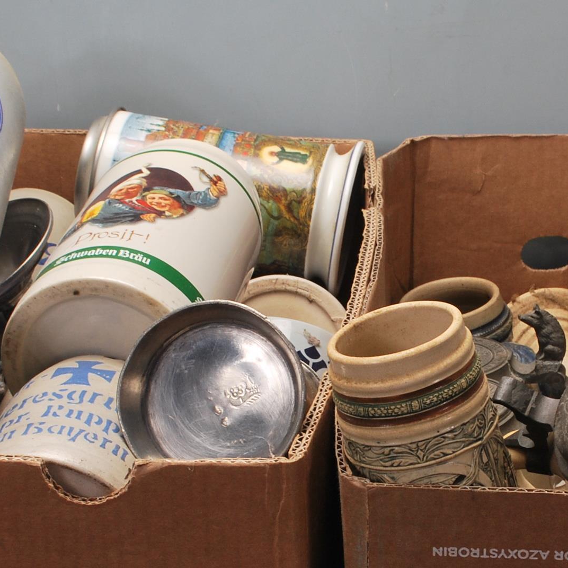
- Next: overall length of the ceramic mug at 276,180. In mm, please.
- 172 mm
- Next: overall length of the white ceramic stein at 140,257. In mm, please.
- 147 mm
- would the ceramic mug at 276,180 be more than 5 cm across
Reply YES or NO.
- YES
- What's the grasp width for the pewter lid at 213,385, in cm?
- 8.6 cm
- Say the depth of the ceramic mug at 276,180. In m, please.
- 0.695 m
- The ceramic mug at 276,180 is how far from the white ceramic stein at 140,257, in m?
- 0.170 m
